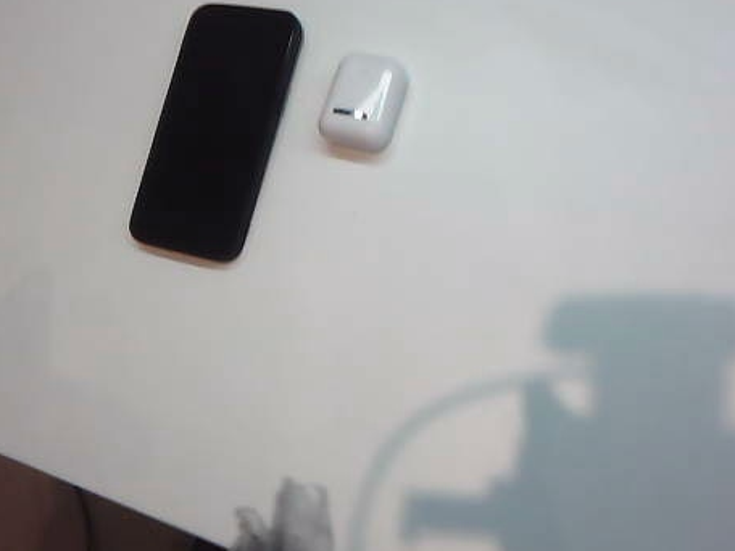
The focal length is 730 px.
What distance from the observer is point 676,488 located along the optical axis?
357mm

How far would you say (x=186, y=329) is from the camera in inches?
17.76

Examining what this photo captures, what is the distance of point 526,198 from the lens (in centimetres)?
40.5

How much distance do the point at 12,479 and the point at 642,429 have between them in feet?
1.243

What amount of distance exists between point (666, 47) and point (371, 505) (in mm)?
291

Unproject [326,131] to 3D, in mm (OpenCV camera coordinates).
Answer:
(-24, -85, 429)

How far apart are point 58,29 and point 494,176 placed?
345mm

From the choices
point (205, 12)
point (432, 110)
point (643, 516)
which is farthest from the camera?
point (205, 12)

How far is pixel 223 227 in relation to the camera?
1.458ft

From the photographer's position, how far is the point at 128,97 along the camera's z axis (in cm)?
50.1

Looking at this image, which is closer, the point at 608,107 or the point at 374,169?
the point at 608,107

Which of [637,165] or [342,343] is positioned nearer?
[637,165]

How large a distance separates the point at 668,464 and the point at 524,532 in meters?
0.076

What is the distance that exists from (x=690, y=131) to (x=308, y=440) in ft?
0.861

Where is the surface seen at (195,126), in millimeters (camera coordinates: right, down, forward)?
(-110, -96, 464)

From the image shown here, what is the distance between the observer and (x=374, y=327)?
16.37 inches

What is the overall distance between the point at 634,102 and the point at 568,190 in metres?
0.058

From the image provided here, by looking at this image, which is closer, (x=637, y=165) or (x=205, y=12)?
(x=637, y=165)

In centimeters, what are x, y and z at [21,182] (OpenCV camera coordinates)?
(-24.7, -6.6, 51.4)

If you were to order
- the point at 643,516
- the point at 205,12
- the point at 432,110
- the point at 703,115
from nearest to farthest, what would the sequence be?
the point at 643,516
the point at 703,115
the point at 432,110
the point at 205,12

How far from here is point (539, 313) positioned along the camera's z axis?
1.283 feet

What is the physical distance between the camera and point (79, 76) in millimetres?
517

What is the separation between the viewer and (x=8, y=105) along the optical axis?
1.745 ft
